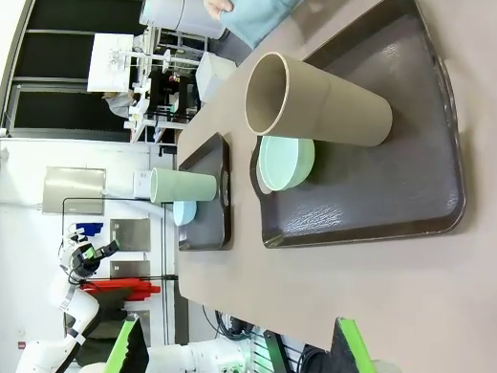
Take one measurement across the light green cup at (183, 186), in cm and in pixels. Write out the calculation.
True size ≈ 7.0 cm
Edge pixels: (183, 171), (183, 200)
Apparent size = 200 − 171 = 29 px
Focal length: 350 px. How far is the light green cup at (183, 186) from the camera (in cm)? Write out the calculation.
Distance from the camera = focal length × true size / apparent size = 350 × 7.0 / 29 = 84.5 cm
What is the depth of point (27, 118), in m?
3.350
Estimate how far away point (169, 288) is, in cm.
421.2
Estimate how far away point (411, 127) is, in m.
0.345
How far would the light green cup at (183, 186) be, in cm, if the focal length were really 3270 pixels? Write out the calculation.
Distance from the camera = focal length × true size / apparent size = 3270 × 7.0 / 29 = 789.3 cm
